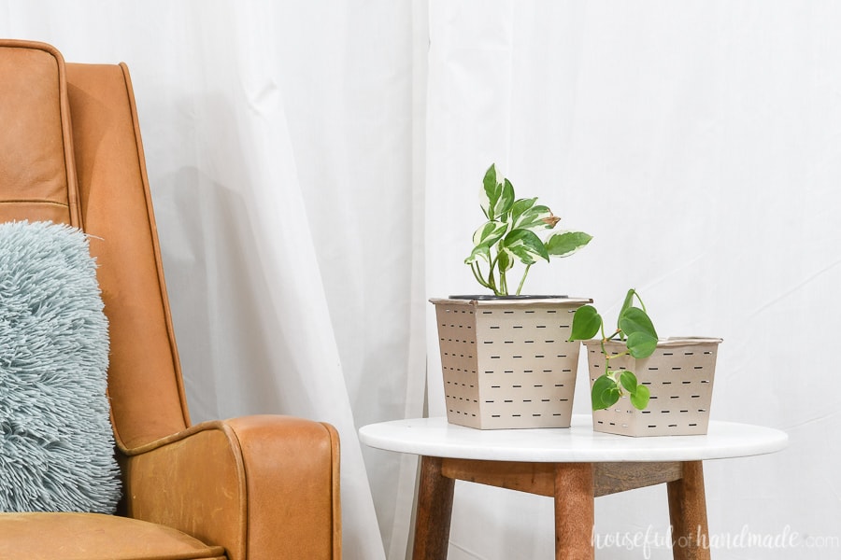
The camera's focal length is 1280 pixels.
<question>Camera distance of point 292,452?</question>
<answer>about 1.12 meters</answer>
<question>point 182,133 or the round white table top nearer to camera</question>
<answer>the round white table top</answer>
<question>Could you tell me how far apart point 585,177 and the planter rim @ 507,300 really are?</question>
<answer>about 0.38 meters</answer>
<question>What is the Euclidean distance between the trailing pothos vine @ 634,347 and point 182,133?</question>
<answer>about 0.74 meters</answer>
<question>Looking at this photo, what's the depth of the planter rim @ 507,300?</question>
<answer>about 1.26 meters</answer>
<question>What distance separates point 585,177 from the camera?</question>
<answer>about 1.59 meters</answer>
<question>Which is nearer to the camera, would you say: point 367,151 or the trailing pothos vine?</question>
<answer>the trailing pothos vine</answer>
<question>Camera distance of the green leaf @ 490,192?</question>
<answer>about 1.31 meters</answer>
